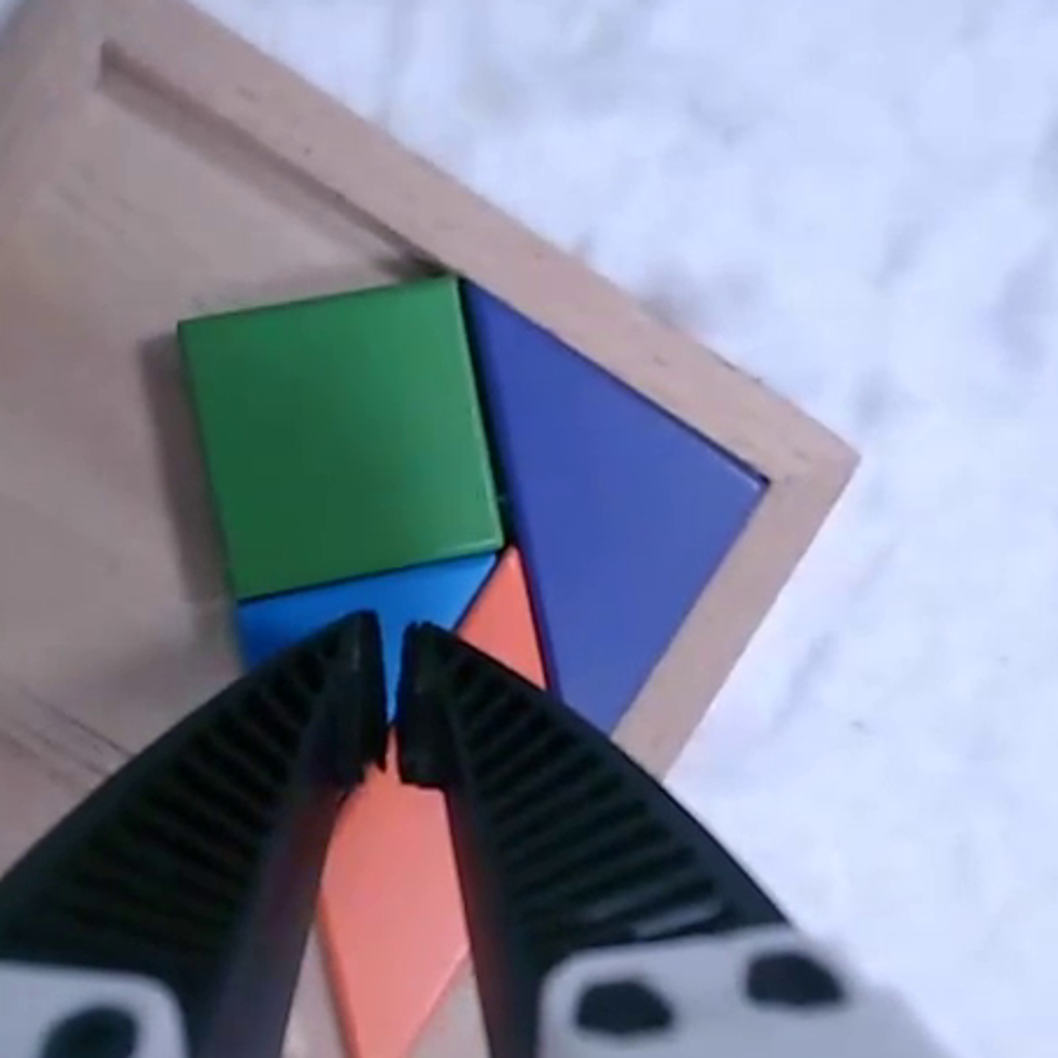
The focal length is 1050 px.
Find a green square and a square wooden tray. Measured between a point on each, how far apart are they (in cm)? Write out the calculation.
Green square: pixel (342, 437), depth: about 13.2 cm
Square wooden tray: pixel (279, 134), depth: about 13.4 cm
Difference in the image plane: about 3.9 cm
Depth difference = 13.4 - 13.2 = 0.2 cm
Total distance = sqrt(difference in the image plane^2 + depth difference^2) = sqrt(3.9^2 + 0.2^2) = 3.9 cm
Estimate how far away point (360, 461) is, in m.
0.132
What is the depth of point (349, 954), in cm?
13.7
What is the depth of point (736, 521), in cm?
13.7
